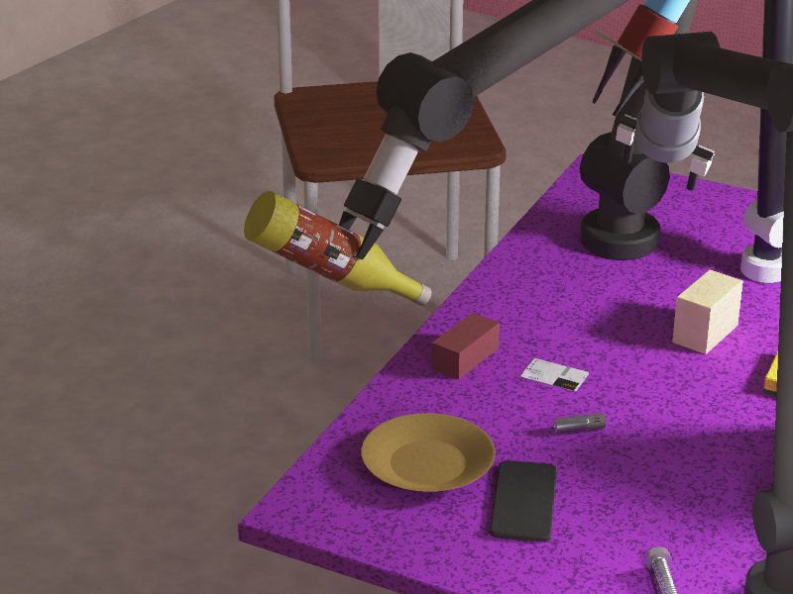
So how much further back is the block located at (465, 346) than point (505, 565), then in metres? Roughly is fine. Just the number.
=> 0.4
What distance is the phone located at (523, 501) from the camera at in metres? Roughly is fine. Just the number.
=> 2.3
Could you estimate how far the plate located at (428, 451) is from the camera in metres? Roughly is fine. Just the number.
=> 2.4
From the camera's point of view, is point (773, 53) more than 1.2 meters away? (yes/no)
=> yes
Tell which is farther away: the card located at (554, 374) or point (357, 559).
=> card located at (554, 374)
If I'm looking through this camera, how far away is point (551, 401) in metres? Roughly is fine. Just the number.
=> 2.5
